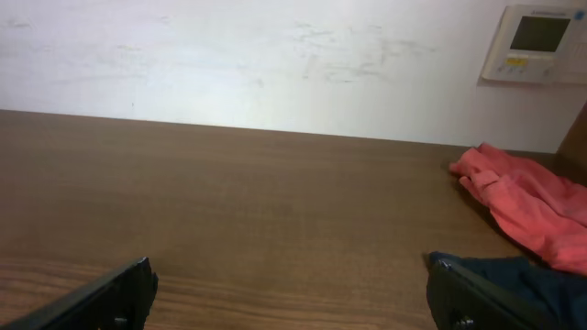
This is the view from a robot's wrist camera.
For a straight-on approach to the navy garment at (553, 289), shift the end effector 254 millimeters to the right and 158 millimeters down.
The scene depth at the navy garment is 287 millimeters.
